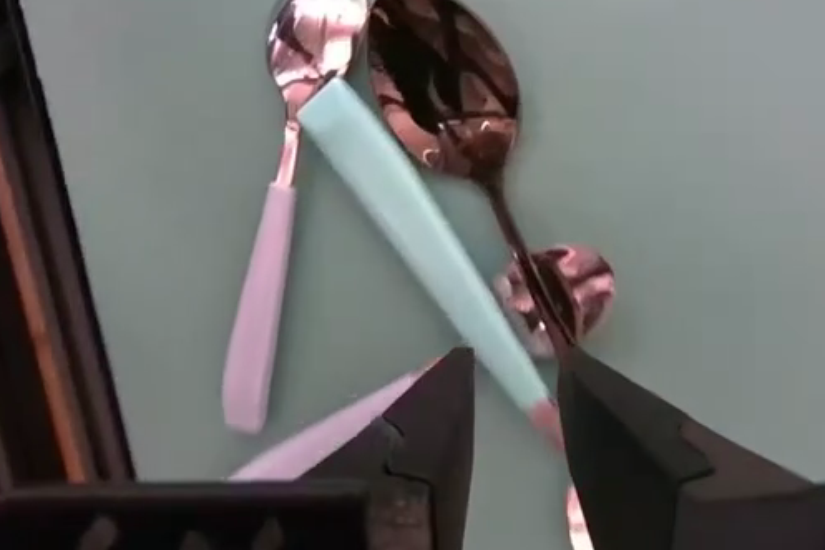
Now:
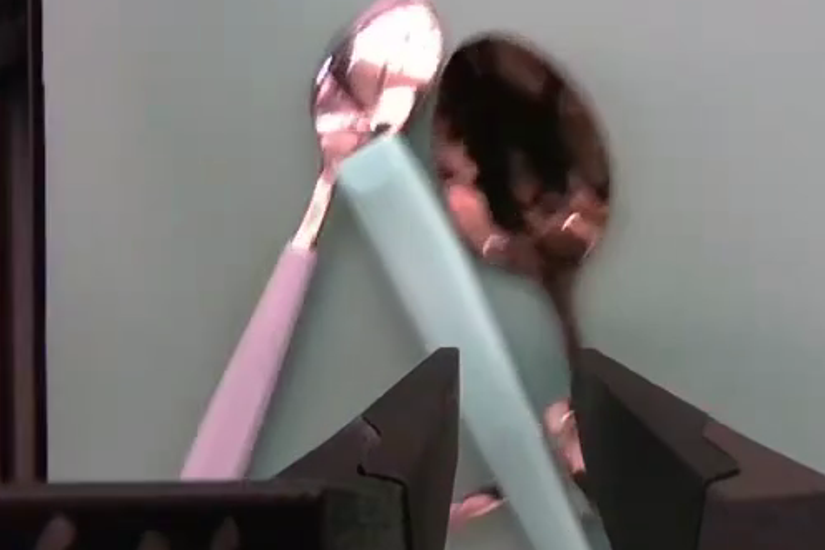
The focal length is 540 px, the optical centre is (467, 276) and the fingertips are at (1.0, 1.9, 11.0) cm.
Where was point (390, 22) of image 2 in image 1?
out of view
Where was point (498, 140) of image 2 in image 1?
[419, 66]
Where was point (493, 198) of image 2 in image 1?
[423, 115]
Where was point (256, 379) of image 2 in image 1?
[265, 310]
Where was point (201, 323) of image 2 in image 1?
[213, 265]
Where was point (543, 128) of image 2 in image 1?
[453, 52]
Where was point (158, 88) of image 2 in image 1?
[136, 69]
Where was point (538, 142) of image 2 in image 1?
[450, 63]
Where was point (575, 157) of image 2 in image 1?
[482, 72]
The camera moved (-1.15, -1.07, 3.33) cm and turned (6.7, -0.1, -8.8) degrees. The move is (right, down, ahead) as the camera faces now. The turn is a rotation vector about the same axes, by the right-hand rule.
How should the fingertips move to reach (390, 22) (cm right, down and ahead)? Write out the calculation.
Same point in image 1: out of view, so can't triangulate
Depth by eye ≈ 13.7 cm
Right of the camera = (x − centre x) × depth / focal length = (390 − 467) × 13.7 / 540 = -2.0 cm
Down from the camera = (y − centre y) × depth / focal length = (22 − 276) × 13.7 / 540 = -6.4 cm
From the fingertips = (right, down, depth) − fingertips = (-2.0, -6.4, 13.7) − (1.0, 1.9, 11.0) = (-3.0, -8.3, 2.7) cm
Is that point where the fingertips would close? no
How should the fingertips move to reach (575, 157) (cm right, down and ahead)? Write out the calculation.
Same point in image 1: (482, 72)
Lens distortion: small
Without the rotation = (482, 72) rotated by (-6.7, 0.1, 8.8) degrees = (508, 146)
Shift in x = 508 − 575 = -67 px
Pixels from centre = 508 − 467 = 41 px
Depth = (focal length × move right − pixels from centre × move ahead) / shift = (540 × (-1.15) − 41 × 3.33) / (-67) = (-621 − 136.53) / (-67) = -757.53 / (-67) = 11.3 cm
Right of the camera = (x − centre x) × depth / focal length = (575 − 467) × 11.3 / 540 = 2.3 cm
Down from the camera = (y − centre y) × depth / focal length = (157 − 276) × 11.3 / 540 = -2.5 cm
From the fingertips = (right, down, depth) − fingertips = (2.3, -2.5, 11.3) − (1.0, 1.9, 11.0) = (1.3, -4.4, 0.3) cm
Is that point where the fingertips would close? no
